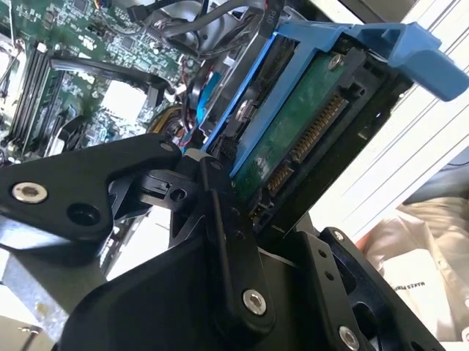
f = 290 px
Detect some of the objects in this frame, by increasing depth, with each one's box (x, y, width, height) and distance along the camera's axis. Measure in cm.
- black cable: [49, 56, 125, 38], 20.5 cm
- black cable: [197, 33, 54, 27], 23.6 cm
- black cable: [214, 14, 42, 36], 25.6 cm
- black cable: [186, 60, 29, 50], 26.2 cm
- black cable: [181, 93, 10, 42], 29.3 cm
- black cable: [98, 7, 55, 30], 32.0 cm
- green computer motherboard: [0, 0, 199, 146], 32.5 cm

